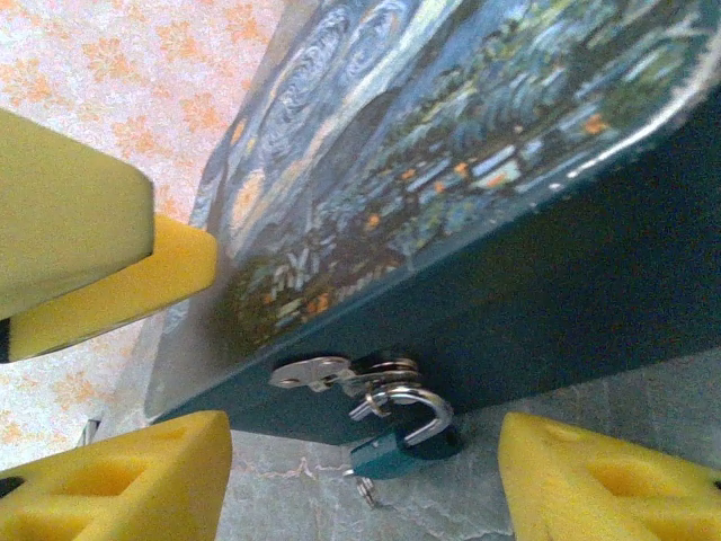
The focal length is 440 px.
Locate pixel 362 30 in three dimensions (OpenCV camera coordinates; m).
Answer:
(-0.001, -0.060, 0.112)

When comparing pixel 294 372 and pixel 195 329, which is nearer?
pixel 294 372

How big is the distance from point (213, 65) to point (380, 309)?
2.147 feet

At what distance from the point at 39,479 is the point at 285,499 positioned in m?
0.147

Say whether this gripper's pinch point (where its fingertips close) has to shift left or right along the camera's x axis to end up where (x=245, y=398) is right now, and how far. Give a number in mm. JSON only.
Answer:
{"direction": "left", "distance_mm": 31}

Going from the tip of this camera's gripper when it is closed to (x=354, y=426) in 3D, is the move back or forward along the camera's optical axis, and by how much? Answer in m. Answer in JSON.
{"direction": "forward", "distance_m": 0.044}

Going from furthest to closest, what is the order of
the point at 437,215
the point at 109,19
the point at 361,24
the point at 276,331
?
the point at 109,19
the point at 361,24
the point at 276,331
the point at 437,215

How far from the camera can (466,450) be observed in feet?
0.432

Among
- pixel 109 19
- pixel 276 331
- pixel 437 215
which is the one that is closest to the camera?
pixel 437 215

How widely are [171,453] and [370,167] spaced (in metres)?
0.061

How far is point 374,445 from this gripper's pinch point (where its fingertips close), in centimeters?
3.9

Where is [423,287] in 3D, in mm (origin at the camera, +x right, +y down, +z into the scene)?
(9, 3, 67)

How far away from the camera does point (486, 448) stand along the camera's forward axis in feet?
0.416

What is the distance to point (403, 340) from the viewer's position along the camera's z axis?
88mm

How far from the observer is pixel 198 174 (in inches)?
25.05

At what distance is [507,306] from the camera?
77mm

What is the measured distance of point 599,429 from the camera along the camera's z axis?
105 millimetres

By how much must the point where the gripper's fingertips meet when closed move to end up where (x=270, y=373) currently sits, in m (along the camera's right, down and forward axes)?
(-0.021, -0.012, 0.003)

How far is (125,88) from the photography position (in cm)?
57.1

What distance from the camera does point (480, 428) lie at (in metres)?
0.130

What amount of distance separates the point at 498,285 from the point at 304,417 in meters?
0.081

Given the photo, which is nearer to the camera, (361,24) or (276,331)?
(276,331)

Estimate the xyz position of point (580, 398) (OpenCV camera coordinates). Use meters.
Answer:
(0.055, 0.033, 0.111)

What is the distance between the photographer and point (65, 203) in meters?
0.063

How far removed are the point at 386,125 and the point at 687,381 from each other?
85 mm

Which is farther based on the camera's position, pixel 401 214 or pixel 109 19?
pixel 109 19
